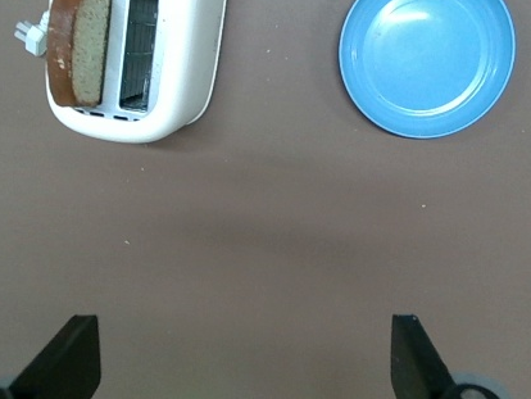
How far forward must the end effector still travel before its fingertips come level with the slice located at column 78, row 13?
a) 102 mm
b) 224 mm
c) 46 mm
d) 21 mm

b

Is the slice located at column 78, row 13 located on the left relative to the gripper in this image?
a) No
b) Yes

b

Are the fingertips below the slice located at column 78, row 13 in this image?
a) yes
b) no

a

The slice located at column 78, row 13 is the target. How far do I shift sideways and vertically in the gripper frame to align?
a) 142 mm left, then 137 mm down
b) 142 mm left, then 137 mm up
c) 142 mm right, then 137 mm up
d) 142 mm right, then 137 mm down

b

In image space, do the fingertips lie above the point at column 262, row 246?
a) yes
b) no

b

